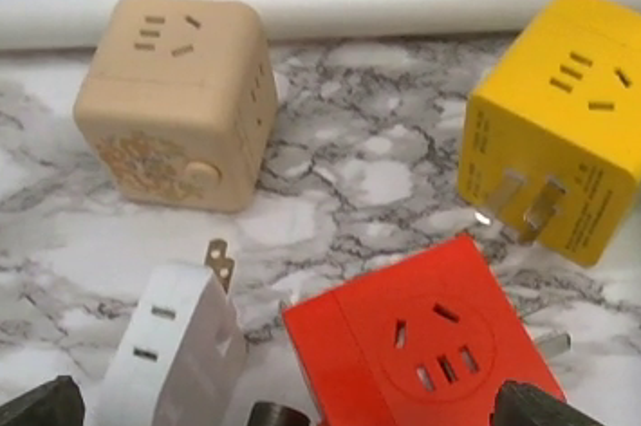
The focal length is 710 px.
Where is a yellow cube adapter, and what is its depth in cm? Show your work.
Location: (593, 92)
Edges: (504, 223), (640, 15)
Size in the image = √((640 − 504)² + (223 − 15)²) = 249 px
Physical size ≈ 8.0 cm
Depth = focal length × physical size ÷ size in the image = 710 × 8.0 ÷ 249 = 22.8 cm
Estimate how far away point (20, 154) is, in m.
0.306
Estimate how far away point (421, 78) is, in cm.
30.2
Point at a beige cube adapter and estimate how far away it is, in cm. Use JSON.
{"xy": [176, 107], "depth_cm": 23.5}
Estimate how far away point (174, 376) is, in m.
0.192
